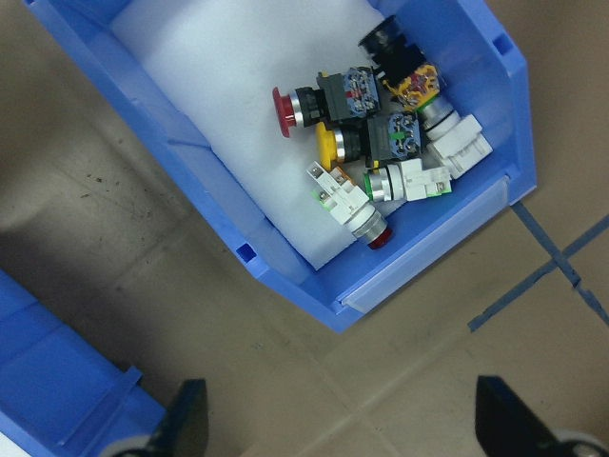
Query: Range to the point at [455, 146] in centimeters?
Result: 34 cm
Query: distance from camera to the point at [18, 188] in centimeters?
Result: 39 cm
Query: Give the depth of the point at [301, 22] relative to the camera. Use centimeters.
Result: 36 cm
